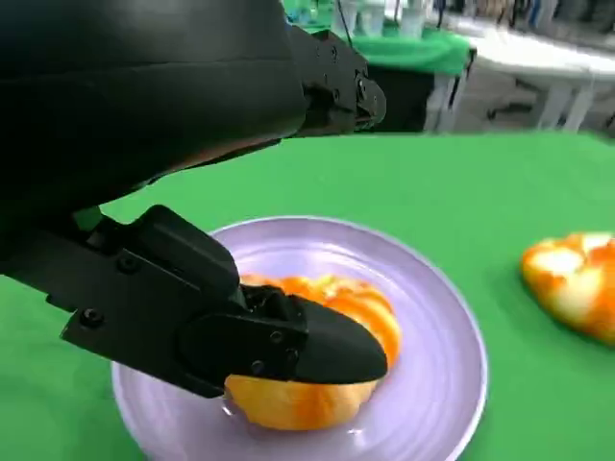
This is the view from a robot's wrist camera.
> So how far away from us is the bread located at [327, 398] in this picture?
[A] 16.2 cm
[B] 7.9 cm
[A]
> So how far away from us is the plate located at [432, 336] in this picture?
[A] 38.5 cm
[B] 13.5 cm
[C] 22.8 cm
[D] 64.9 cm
[C]
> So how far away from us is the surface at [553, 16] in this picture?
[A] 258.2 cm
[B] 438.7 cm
[A]
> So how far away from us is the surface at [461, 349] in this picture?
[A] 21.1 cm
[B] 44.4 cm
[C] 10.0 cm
[A]
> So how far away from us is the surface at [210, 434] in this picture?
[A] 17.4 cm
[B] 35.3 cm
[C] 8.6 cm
[A]
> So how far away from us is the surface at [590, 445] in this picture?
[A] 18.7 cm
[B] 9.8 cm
[A]
